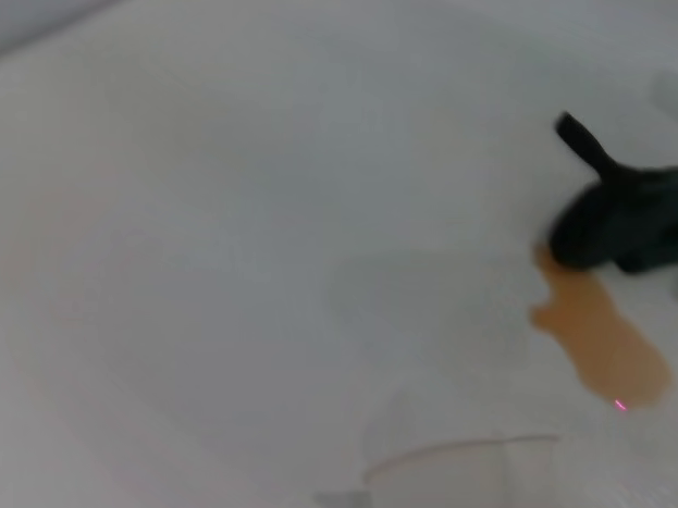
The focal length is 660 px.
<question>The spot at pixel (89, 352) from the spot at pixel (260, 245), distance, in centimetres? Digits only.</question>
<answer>8.9</answer>
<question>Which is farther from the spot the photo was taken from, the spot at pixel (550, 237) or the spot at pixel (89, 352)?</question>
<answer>spot at pixel (550, 237)</answer>
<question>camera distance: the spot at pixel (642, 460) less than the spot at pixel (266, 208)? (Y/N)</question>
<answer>Y.</answer>
